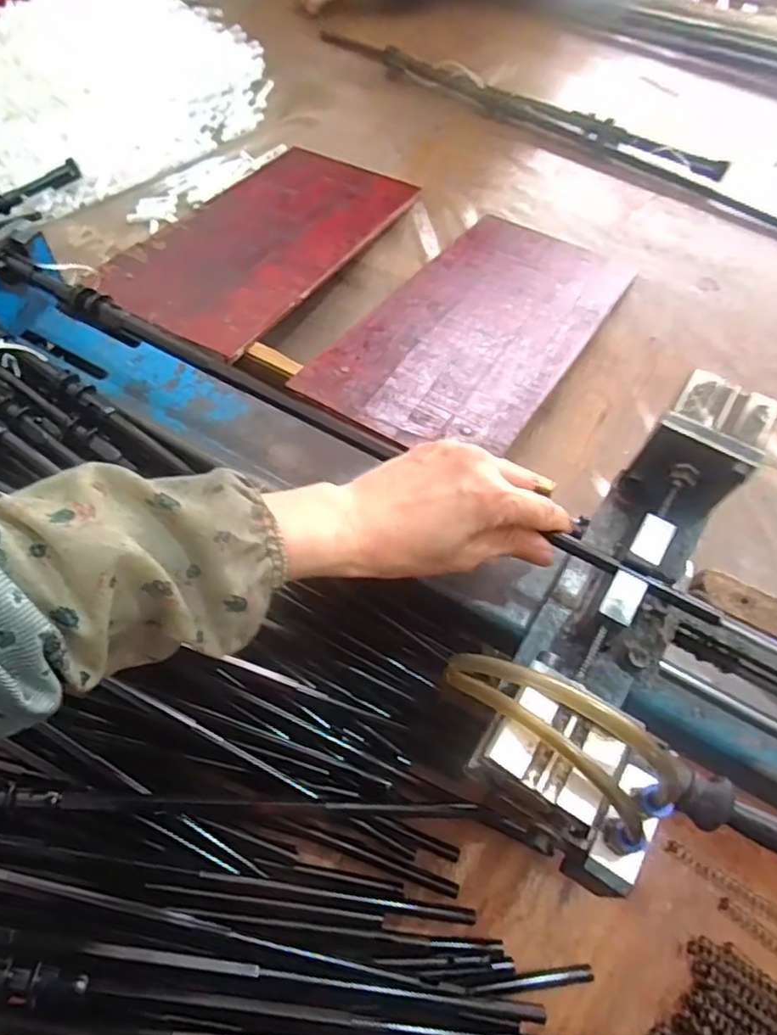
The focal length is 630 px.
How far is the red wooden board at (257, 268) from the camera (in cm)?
61.4
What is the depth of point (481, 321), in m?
0.549
